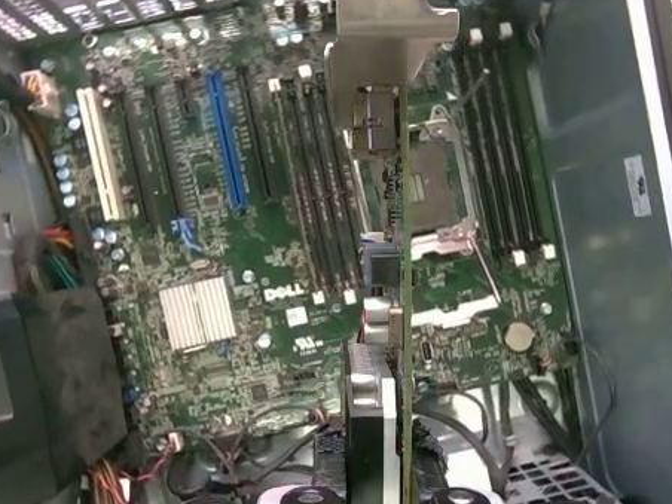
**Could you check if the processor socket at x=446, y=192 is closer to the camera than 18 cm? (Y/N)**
N

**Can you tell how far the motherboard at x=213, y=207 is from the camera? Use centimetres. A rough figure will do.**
about 39 cm

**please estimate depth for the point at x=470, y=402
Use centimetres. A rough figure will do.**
about 41 cm

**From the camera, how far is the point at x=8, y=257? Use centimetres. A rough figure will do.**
about 32 cm

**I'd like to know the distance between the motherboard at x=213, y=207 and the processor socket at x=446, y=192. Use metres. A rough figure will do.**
about 0.16 m

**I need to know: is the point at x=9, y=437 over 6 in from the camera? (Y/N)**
Y

